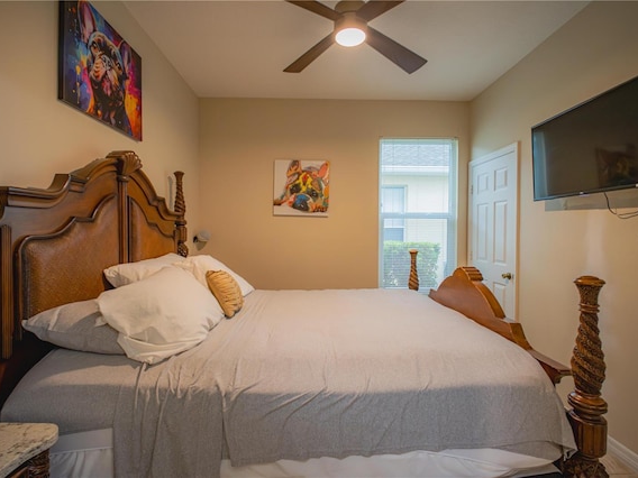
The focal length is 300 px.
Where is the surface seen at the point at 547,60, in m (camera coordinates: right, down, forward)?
(1.72, -1.35, 2.27)

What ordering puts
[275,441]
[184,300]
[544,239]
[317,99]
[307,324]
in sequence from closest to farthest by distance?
[275,441] → [184,300] → [307,324] → [544,239] → [317,99]

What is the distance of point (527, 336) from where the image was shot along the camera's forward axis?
2573mm

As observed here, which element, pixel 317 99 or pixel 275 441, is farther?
pixel 317 99

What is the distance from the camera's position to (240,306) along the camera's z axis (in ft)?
6.03

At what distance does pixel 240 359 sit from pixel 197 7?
2.15 meters

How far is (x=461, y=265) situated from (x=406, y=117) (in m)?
1.78

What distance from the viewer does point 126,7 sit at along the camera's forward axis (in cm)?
194

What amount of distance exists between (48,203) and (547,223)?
3.00 metres

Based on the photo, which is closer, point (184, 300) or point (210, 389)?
point (210, 389)

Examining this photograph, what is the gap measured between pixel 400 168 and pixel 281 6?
6.62 feet

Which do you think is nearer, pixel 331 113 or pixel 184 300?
pixel 184 300

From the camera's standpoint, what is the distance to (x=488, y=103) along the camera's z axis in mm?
3033

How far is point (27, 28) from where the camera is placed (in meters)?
1.25

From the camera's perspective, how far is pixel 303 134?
3313 mm

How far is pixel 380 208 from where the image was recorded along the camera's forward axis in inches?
133

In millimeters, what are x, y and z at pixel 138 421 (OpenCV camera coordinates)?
(-601, 609, 1007)

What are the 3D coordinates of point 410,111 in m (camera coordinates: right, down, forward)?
(1.02, -1.42, 3.35)

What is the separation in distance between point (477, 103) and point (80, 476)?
401 centimetres

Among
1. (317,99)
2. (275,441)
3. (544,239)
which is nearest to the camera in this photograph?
(275,441)

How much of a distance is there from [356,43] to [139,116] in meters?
1.53

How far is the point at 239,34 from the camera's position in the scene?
220cm

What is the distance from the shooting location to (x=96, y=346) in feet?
3.74
